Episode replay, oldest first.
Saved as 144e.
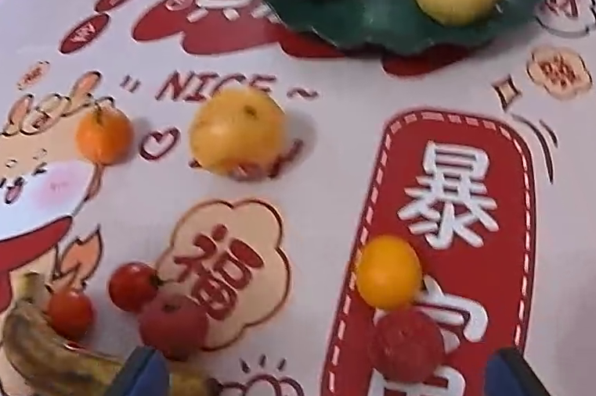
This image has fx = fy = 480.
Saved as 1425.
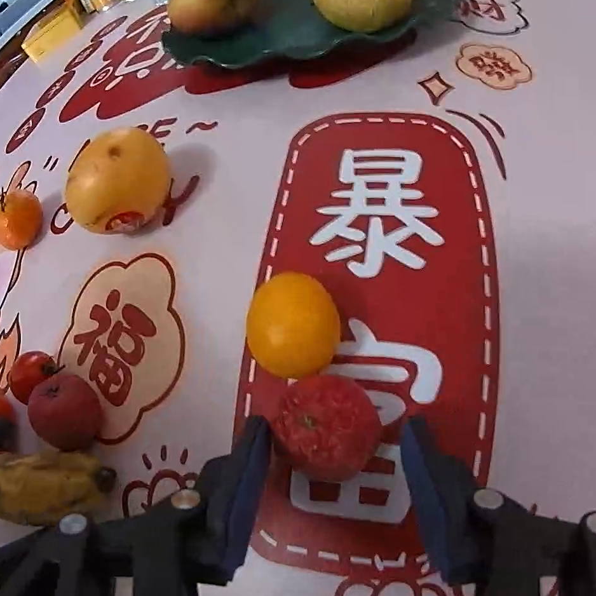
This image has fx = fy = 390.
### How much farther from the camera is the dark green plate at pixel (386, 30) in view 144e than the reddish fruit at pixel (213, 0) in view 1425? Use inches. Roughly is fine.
6 in.

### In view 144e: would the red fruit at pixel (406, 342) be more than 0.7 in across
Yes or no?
Yes.

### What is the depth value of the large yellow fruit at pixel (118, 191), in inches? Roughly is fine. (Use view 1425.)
Approximately 6 in.

